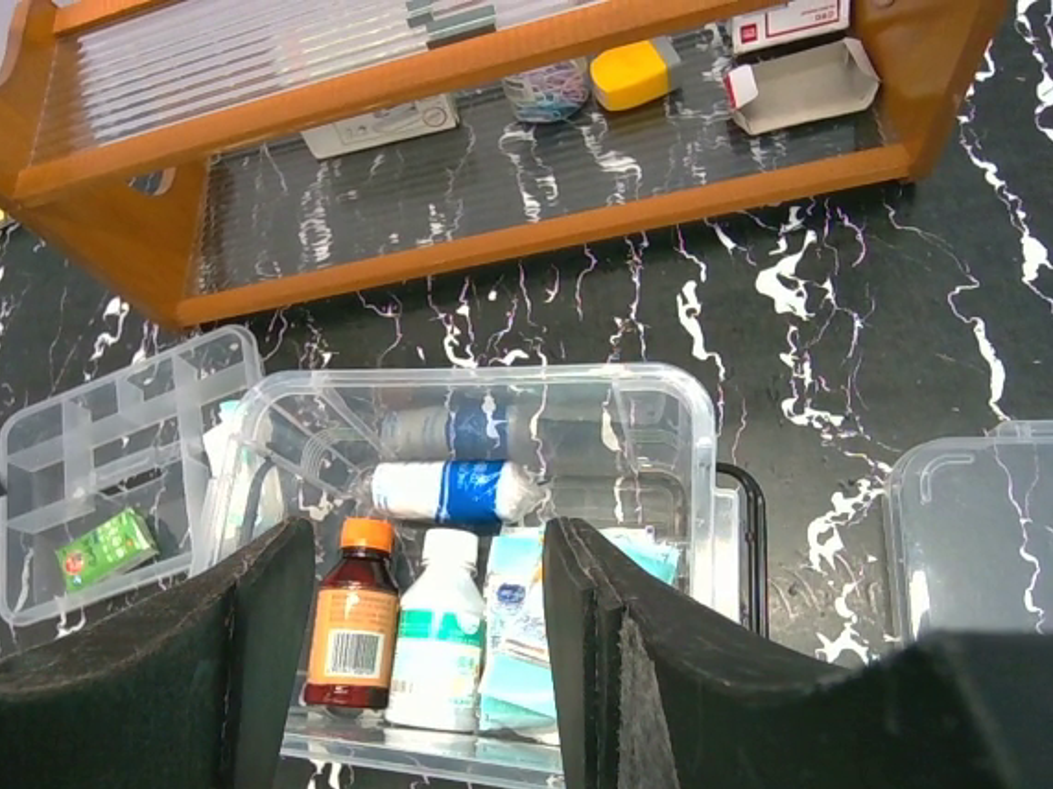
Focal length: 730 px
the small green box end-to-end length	6.2 cm
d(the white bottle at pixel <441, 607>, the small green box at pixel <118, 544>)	22.6 cm
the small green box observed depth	45.3 cm
